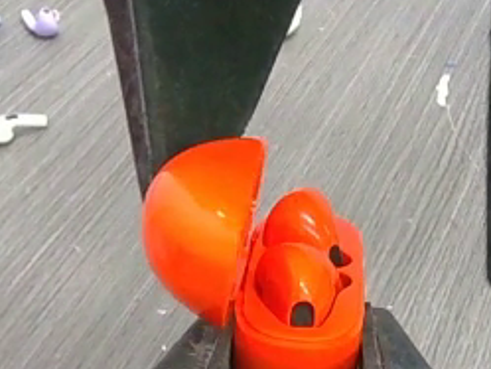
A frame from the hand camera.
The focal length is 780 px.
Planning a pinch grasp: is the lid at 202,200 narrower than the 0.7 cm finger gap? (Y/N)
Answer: N.
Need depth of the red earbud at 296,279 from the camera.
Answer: I'd say 11.9 cm.
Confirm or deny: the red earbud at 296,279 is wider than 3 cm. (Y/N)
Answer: N.
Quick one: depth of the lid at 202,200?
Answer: It's 11.9 cm away.
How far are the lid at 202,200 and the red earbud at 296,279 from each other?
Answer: It's about 1.9 cm.
